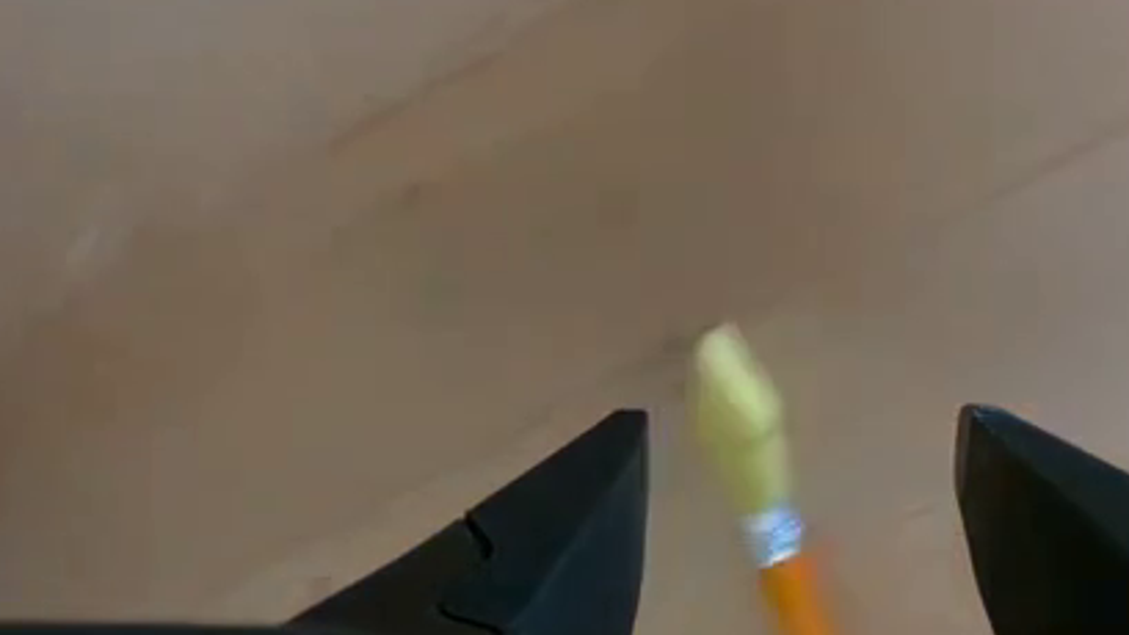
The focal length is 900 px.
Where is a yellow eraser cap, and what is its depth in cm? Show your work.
Pixel: (735, 393)
Endpoints: (696, 424), (781, 414)
Span in pixels = √((781 − 696)² + (424 − 414)²) = 86 px
True span ≈ 1.3 cm
Depth = focal length × true span ÷ span in pixels = 900 × 1.3 ÷ 86 = 13.6 cm
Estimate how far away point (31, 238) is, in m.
0.13
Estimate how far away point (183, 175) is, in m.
0.12
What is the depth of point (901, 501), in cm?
14.0
